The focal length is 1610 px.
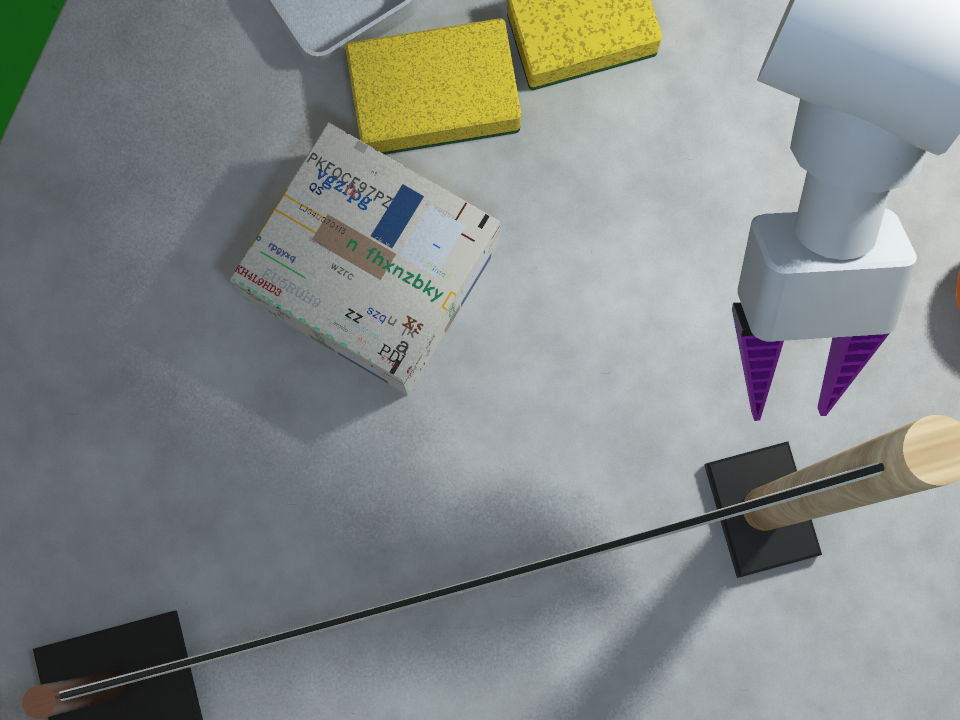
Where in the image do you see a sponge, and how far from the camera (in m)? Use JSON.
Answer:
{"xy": [434, 87], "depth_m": 1.119}

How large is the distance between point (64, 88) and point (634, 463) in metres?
0.489

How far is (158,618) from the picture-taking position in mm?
1088

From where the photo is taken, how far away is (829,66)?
734mm

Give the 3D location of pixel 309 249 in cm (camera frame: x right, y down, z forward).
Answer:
(-11.3, -7.3, 106.9)

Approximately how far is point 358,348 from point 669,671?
0.306 meters

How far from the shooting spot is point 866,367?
112.7 centimetres

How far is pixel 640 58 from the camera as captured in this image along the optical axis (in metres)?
1.156

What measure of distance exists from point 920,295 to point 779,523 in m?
0.227

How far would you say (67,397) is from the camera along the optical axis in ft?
3.695

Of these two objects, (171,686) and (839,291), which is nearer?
(839,291)

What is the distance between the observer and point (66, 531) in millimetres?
1112

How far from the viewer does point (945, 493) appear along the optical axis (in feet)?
3.654

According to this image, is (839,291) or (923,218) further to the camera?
(923,218)

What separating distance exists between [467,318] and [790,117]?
0.274 m

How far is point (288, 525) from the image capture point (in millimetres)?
1112

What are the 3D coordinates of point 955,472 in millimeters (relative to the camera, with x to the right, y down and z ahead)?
(199, 47, 673)
